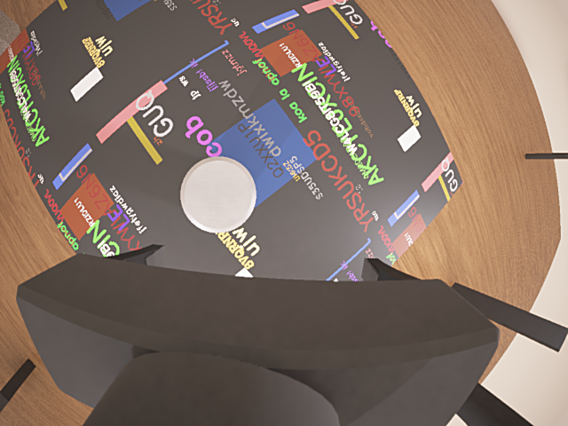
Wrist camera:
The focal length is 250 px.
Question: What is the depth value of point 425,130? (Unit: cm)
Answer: 40.1cm

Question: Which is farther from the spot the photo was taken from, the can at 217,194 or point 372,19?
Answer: point 372,19

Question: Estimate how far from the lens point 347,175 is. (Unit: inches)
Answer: 14.4in

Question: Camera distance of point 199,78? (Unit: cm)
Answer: 29.7cm

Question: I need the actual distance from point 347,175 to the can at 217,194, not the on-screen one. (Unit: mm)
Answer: 226mm

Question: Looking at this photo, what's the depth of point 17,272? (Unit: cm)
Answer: 88.6cm

